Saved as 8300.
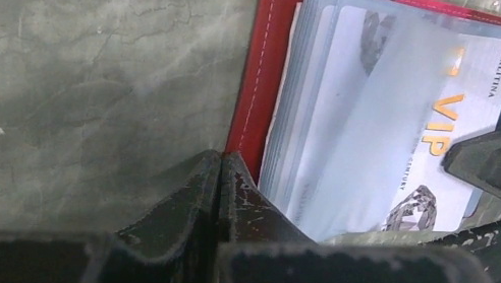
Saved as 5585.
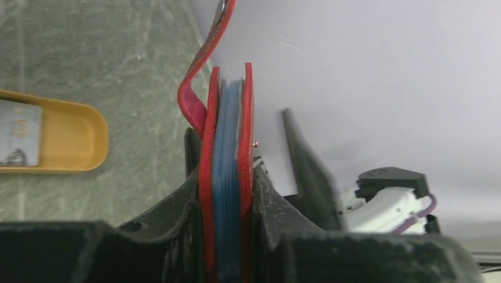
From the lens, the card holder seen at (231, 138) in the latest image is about 0.11 meters away.
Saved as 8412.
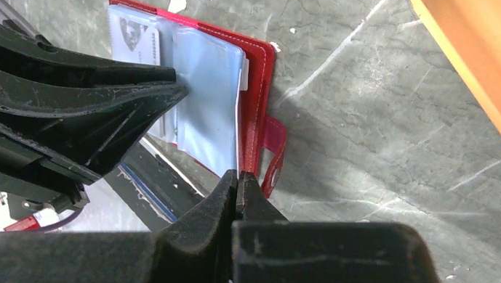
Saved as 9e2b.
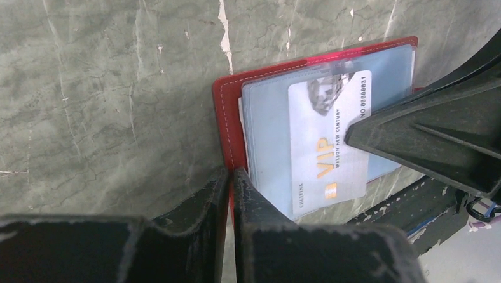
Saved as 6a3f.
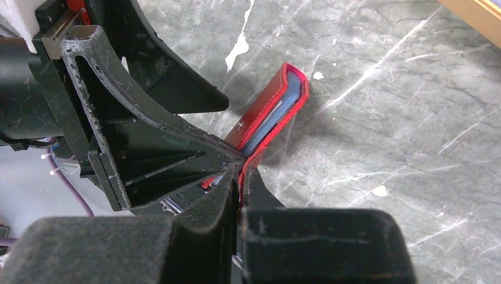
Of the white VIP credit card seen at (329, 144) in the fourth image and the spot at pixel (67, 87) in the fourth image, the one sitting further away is the white VIP credit card seen at (329, 144) in the fourth image.
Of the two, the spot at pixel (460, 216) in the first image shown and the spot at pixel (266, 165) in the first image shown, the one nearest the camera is the spot at pixel (266, 165) in the first image shown.
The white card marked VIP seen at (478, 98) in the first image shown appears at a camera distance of 0.17 meters.
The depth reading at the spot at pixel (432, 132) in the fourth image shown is 0.16 meters.
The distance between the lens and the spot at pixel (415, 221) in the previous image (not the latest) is 0.30 meters.
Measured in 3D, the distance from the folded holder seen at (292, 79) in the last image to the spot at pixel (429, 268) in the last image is 0.18 meters.
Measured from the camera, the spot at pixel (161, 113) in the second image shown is 0.63 meters away.
